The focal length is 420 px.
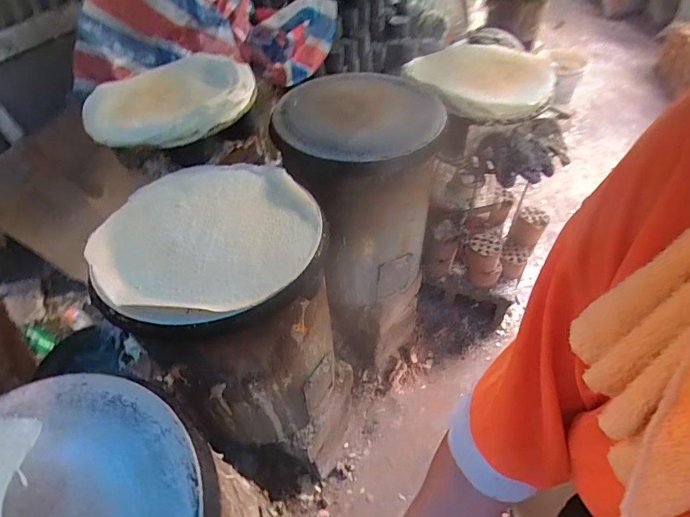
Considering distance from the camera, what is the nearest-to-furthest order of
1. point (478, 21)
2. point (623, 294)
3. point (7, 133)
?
point (623, 294), point (7, 133), point (478, 21)

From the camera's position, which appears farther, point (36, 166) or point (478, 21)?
point (478, 21)

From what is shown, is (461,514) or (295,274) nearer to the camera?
(461,514)

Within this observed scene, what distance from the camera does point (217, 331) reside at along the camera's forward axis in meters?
0.60

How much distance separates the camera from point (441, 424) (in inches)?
50.90

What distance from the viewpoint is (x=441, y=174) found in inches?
53.13

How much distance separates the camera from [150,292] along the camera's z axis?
60.3 cm

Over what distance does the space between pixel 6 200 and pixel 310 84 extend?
4.814 feet

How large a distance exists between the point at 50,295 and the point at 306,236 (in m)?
1.47

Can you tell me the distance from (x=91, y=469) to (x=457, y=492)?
38.8cm

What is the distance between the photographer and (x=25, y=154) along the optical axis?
153.2 centimetres

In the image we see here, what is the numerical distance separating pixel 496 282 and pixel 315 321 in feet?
2.56

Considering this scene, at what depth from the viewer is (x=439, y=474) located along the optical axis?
37.3 cm

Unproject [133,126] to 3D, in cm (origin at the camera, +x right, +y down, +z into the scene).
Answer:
(-45.5, -28.5, 90.3)

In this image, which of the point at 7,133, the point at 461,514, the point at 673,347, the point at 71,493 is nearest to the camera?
the point at 673,347

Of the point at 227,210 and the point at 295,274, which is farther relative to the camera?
the point at 227,210

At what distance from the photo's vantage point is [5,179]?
158.4cm

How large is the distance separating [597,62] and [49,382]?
251.5 cm

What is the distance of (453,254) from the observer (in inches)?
52.78

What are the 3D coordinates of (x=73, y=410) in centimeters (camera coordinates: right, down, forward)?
(-32.5, 18.2, 50.3)

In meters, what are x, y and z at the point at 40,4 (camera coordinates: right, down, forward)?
(-1.065, -0.887, 1.466)

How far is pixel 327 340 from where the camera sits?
34.69 inches

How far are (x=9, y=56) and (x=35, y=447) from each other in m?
1.38
